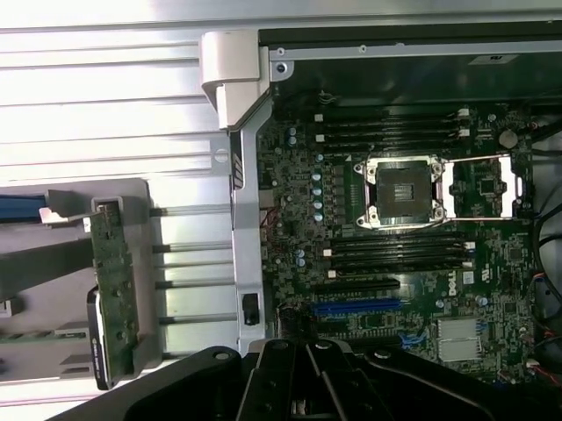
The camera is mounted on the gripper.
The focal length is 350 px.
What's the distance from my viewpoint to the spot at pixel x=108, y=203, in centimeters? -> Around 32.7cm.
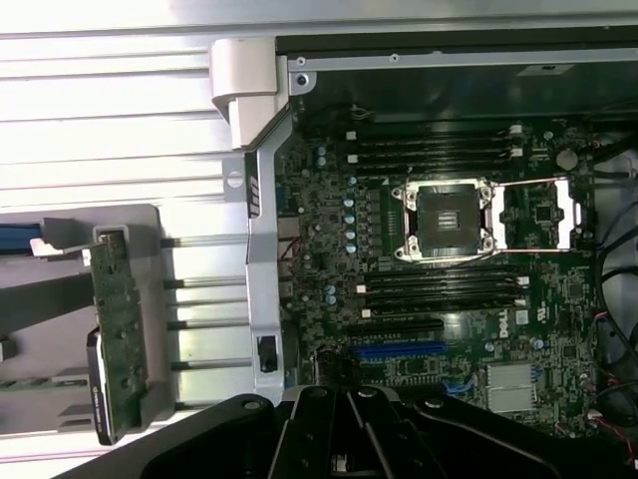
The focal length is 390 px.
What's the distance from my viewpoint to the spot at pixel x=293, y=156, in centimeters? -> Around 35.6cm.
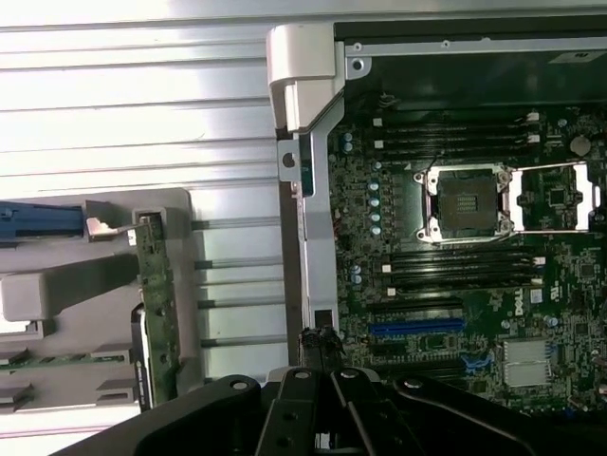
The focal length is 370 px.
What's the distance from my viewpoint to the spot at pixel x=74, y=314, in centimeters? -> Around 36.5cm.
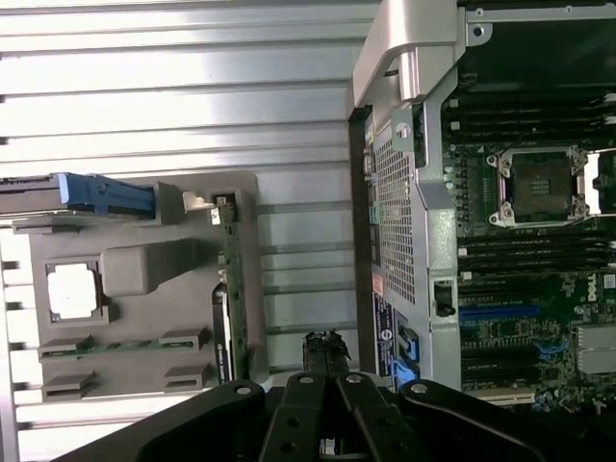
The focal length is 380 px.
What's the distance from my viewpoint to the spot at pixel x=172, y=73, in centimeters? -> Around 36.2cm.
